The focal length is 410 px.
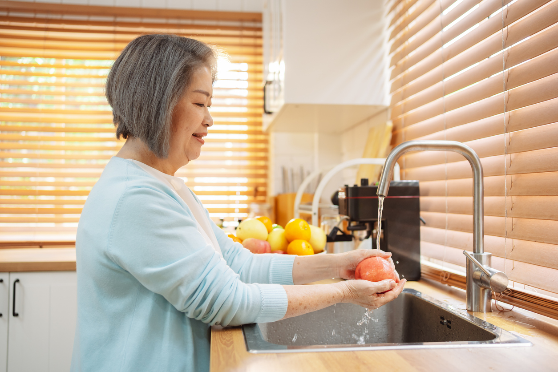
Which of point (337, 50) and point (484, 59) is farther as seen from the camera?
point (337, 50)

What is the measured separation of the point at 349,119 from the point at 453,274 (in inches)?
43.1

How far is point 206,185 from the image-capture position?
9.30 feet

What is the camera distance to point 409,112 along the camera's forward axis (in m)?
1.55

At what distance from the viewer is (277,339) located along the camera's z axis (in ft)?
3.55

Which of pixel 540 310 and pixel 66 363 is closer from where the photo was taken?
pixel 540 310

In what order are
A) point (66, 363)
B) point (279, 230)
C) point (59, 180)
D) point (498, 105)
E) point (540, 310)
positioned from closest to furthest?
point (540, 310), point (498, 105), point (279, 230), point (66, 363), point (59, 180)

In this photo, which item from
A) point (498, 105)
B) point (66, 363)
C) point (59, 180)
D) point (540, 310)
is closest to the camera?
point (540, 310)

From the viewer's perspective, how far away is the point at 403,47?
1.57m

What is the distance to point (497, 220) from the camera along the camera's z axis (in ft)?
3.44

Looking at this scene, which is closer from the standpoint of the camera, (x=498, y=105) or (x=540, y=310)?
(x=540, y=310)

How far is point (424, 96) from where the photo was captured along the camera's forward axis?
1413 millimetres

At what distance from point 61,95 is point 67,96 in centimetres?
5

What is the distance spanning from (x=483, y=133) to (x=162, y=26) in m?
2.41

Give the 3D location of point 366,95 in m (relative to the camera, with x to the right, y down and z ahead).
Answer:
(0.37, -0.38, 1.72)

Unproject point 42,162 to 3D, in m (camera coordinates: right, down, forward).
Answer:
(-1.57, -0.15, 2.71)

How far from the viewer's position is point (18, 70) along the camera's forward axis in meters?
2.72

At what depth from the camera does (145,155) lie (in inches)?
34.8

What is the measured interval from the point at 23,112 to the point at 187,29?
4.00ft

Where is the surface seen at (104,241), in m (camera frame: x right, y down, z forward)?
(-0.31, 0.10, 0.74)

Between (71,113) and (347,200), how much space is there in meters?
2.22

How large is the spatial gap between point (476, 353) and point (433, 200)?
2.51ft

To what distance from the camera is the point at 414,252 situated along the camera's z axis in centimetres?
130
